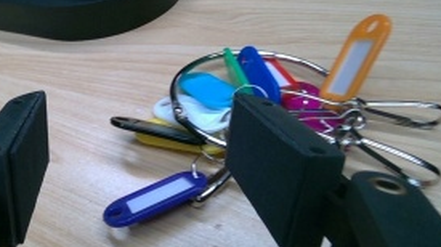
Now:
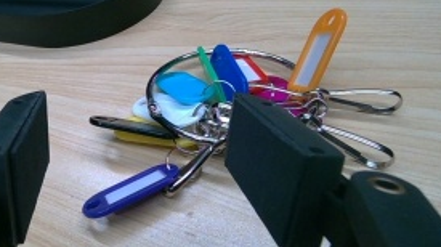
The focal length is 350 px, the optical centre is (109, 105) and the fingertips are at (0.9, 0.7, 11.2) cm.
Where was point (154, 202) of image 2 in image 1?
[180, 212]
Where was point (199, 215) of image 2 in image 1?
[228, 228]
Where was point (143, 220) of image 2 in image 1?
[168, 231]
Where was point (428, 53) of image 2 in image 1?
out of view
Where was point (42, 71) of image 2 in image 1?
[56, 65]
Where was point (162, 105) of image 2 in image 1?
[187, 108]
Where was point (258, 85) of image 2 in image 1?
[289, 92]
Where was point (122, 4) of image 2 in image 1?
out of view
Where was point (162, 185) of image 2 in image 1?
[190, 194]
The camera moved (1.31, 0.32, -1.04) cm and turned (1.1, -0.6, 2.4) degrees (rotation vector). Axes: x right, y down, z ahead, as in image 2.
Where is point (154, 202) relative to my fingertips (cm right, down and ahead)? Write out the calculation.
In image 1: (180, 212)
Lens distortion: small
Corrected for the turn = (180, 212) rotated by (-1.1, 0.6, -2.4) degrees = (189, 216)
Parallax in x = 189 - 154 = 35 px
Pixels from centre = 189 - 109 = 80 px
Depth = (focal length * move right - pixels from centre * move ahead) / parallax = (350 * 1.31 - 80 * (-1.04)) / 35 = (458.5 - (-83.2)) / 35 = 541.7 / 35 = 15.5 cm
Right of the camera = (x - centre x) * depth / focal length = (154 - 109) * 15.5 / 350 = 2.0 cm
Down from the camera = (y - centre y) * depth / focal length = (202 - 105) * 15.5 / 350 = 4.3 cm
From the fingertips = (right, down, depth) - fingertips = (2.0, 4.3, 15.5) - (0.9, 0.7, 11.2) = (1.1, 3.6, 4.3) cm
Between the fingers? no
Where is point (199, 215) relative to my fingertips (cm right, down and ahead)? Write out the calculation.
In image 1: (228, 228)
Lens distortion: small
Corrected for the turn = (228, 228) rotated by (-1.1, 0.6, -2.4) degrees = (238, 231)
Parallax in x = 238 - 199 = 39 px
Pixels from centre = 238 - 109 = 129 px
Depth = (focal length * move right - pixels from centre * move ahead) / parallax = (350 * 1.31 - 129 * (-1.04)) / 39 = (458.5 - (-134.16)) / 39 = 592.66 / 39 = 15.2 cm
Right of the camera = (x - centre x) * depth / focal length = (199 - 109) * 15.2 / 350 = 3.9 cm
Down from the camera = (y - centre y) * depth / focal length = (215 - 105) * 15.2 / 350 = 4.8 cm
From the fingertips = (right, down, depth) - fingertips = (3.9, 4.8, 15.2) - (0.9, 0.7, 11.2) = (3.0, 4.1, 4.0) cm
Between the fingers? no
